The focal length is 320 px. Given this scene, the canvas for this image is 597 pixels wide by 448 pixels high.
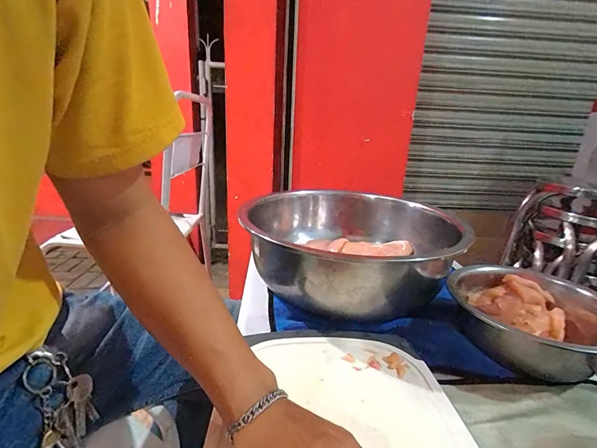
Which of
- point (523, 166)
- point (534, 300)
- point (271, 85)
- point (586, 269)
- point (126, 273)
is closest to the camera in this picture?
point (126, 273)

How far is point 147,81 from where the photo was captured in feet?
0.807

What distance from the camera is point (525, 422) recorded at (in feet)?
1.026

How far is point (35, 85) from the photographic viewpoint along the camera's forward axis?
18.2 cm

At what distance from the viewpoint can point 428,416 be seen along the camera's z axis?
31.1cm

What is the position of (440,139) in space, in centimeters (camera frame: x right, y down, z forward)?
(54.3, -32.1, 122.0)

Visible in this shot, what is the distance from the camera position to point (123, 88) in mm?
233

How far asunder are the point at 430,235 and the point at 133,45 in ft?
1.790

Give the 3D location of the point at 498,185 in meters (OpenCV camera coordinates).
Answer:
(0.814, -0.158, 1.299)

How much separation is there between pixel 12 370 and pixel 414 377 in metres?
0.393

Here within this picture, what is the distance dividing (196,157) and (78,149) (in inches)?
31.50

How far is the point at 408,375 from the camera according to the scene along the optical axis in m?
0.357

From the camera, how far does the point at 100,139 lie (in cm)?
23.4

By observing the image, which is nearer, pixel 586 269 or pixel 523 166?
pixel 586 269

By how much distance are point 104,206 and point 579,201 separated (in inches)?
37.28

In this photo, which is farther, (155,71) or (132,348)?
(132,348)

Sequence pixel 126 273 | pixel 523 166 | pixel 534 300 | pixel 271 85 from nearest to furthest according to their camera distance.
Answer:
pixel 126 273 < pixel 534 300 < pixel 271 85 < pixel 523 166

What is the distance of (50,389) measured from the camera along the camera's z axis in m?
0.302

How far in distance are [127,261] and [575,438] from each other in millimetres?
445

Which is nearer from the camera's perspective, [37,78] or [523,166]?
[37,78]

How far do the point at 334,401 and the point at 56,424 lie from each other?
265mm

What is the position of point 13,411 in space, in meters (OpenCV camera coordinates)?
(-0.247, 0.163, 0.277)

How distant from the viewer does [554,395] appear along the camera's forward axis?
1.111 ft
